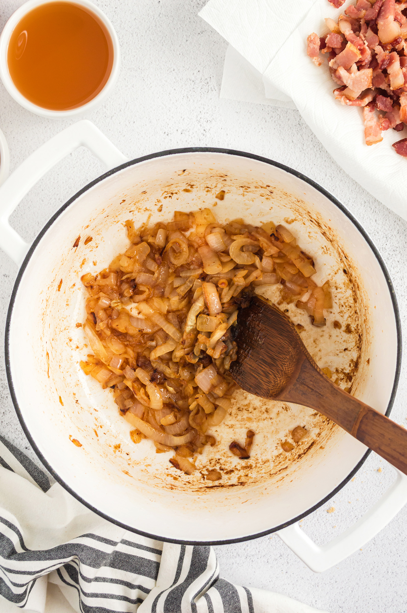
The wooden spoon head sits 38.1cm from the camera.
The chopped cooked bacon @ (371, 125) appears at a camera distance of 39.7cm.
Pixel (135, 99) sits 41.4cm from the camera.
